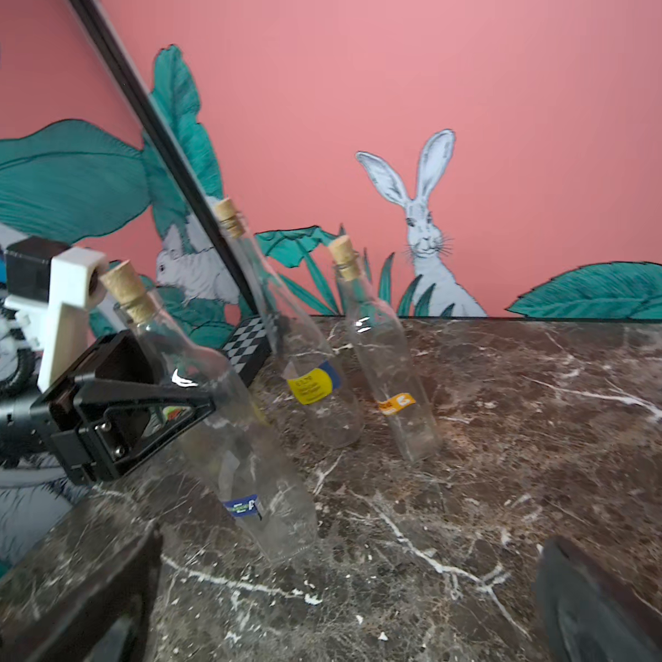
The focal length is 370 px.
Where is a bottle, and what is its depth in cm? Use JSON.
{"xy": [374, 327], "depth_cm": 36.7}
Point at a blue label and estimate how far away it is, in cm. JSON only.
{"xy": [241, 506], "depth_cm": 31.2}
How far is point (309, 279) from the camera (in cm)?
86.3
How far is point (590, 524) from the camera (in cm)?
34.1
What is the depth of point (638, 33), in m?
0.372
